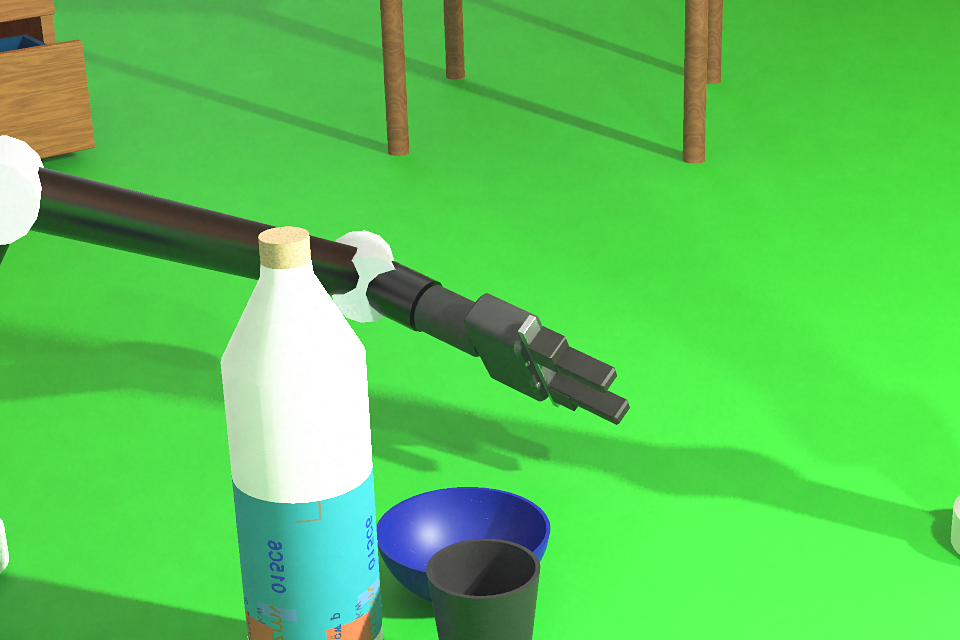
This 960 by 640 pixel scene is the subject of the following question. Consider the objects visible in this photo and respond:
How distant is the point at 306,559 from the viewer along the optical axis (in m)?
1.041

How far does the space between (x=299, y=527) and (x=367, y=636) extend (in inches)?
3.94

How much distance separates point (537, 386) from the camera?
1.341 metres

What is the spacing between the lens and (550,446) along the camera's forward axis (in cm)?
142.2

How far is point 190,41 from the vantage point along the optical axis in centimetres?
280.6

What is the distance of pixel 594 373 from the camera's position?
50.29 inches

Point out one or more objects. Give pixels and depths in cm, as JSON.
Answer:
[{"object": "bottle", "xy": [301, 456], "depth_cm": 101.3}]

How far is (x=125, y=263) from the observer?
1855mm

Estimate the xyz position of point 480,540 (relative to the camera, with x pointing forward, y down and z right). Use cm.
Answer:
(110.0, 14.3, 0.0)

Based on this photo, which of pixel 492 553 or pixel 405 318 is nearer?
pixel 492 553

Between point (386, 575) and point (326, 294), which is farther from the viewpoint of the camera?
point (386, 575)

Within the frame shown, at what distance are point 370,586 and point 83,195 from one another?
0.348m

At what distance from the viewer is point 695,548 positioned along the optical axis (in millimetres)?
1263

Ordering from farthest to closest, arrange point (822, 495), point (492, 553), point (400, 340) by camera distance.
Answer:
point (400, 340) → point (822, 495) → point (492, 553)

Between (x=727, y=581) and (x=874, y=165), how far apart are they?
999 millimetres

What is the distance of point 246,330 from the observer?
3.311 ft

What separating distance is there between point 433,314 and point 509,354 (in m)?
0.086

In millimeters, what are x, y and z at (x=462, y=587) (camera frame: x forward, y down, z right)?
(1104, 174, -11)
